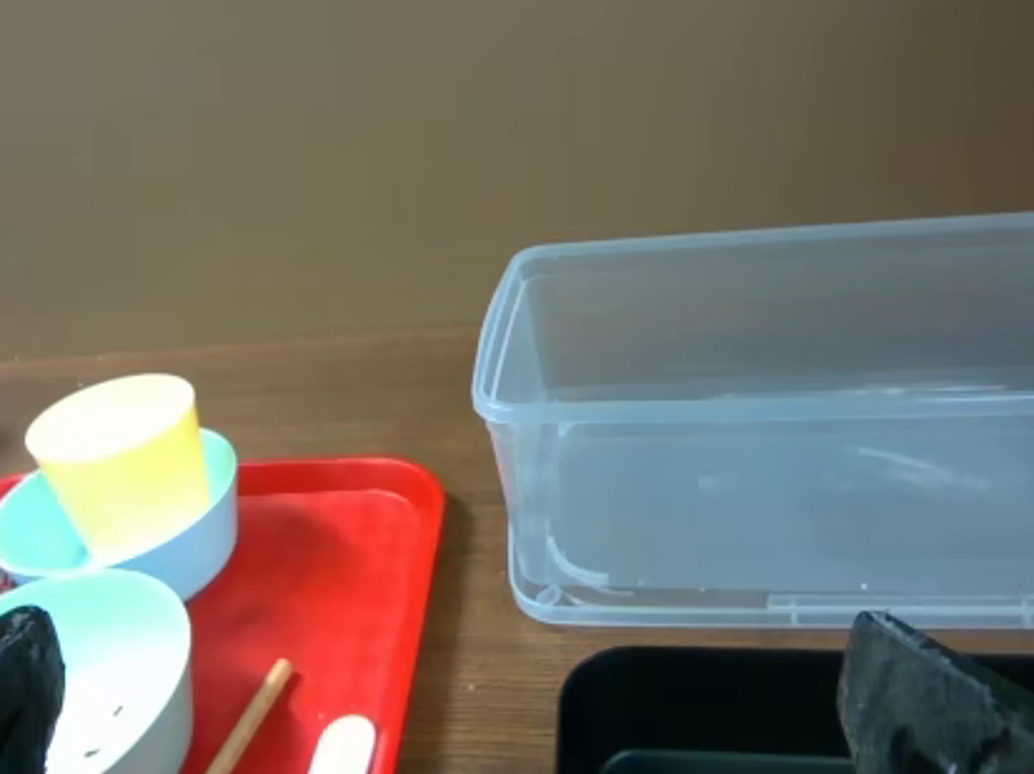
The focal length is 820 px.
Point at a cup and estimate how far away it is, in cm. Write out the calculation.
Position in the image: (116, 439)
Edges: (55, 498), (199, 426)
Size in the image = sqrt((199 - 55)^2 + (498 - 426)^2) = 161 px
Actual size ≈ 6.8 cm
Distance = focal length * actual size / size in the image = 820 * 6.8 / 161 = 34.6 cm
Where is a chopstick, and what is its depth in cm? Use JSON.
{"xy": [234, 750], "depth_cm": 29.6}
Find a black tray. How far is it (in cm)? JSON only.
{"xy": [694, 725], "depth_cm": 27.2}
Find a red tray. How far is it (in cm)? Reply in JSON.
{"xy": [316, 599], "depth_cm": 37.3}
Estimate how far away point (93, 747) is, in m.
0.30
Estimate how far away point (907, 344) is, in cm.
44.5
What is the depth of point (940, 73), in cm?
51.3
